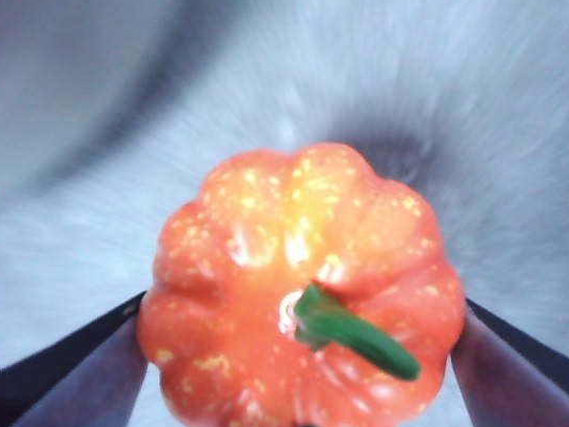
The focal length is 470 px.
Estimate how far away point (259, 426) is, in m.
0.092
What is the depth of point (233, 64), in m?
0.193
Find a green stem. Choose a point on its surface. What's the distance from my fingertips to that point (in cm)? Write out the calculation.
Where the fingertips would meet: pixel (299, 304), depth ≈ 13.4 cm
Green stem: pixel (326, 322), depth ≈ 8.5 cm
Ahead = object depth − fingertip depth = 8.5 − 13.4 = -4.9 cm
Right of the fingertips ≈ 0.5 cm
Down from the fingertips ≈ -0.6 cm
Distance = √(ahead² + right² + down²) = √((-4.9)² + 0.5² + (-0.6)²) = 5.0 cm
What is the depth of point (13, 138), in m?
0.172
